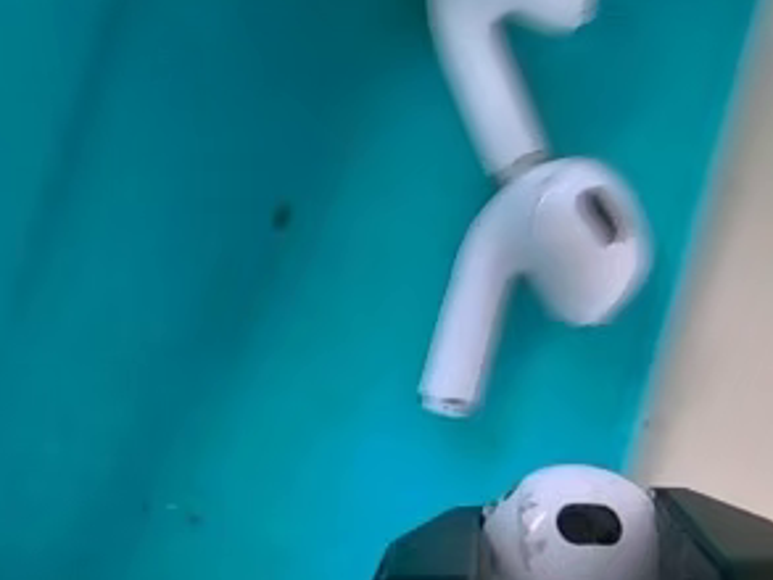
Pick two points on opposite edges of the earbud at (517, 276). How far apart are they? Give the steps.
Actual span ≈ 2.9 cm
Edges: (436, 332), (635, 198)
Span in the image = sqrt((635 - 436)^2 + (332 - 198)^2) = 240 px
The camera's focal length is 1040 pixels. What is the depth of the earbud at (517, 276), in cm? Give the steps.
Depth = focal length * actual span / span in the image = 1040 * 2.9 / 240 = 12.6 cm
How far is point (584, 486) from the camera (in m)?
0.101
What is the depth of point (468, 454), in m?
0.134
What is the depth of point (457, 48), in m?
0.128
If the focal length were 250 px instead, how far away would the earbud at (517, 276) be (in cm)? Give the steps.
Depth = focal length * actual span / span in the image = 250 * 2.9 / 240 = 3.0 cm
